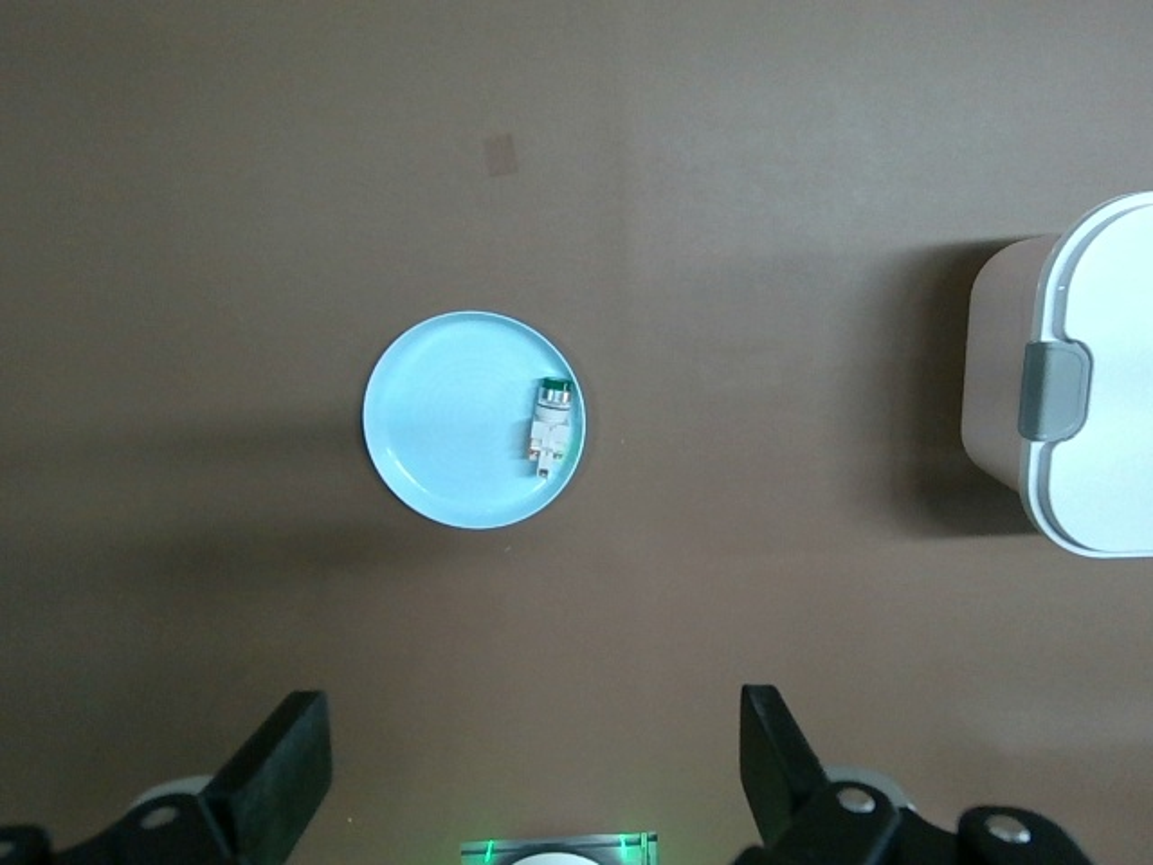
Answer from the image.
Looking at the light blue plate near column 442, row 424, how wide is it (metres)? Maybe 0.187 metres.
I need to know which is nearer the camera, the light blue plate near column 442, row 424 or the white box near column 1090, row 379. The white box is nearer.
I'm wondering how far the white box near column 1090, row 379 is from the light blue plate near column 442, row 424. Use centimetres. Roughly 47.1 centimetres.
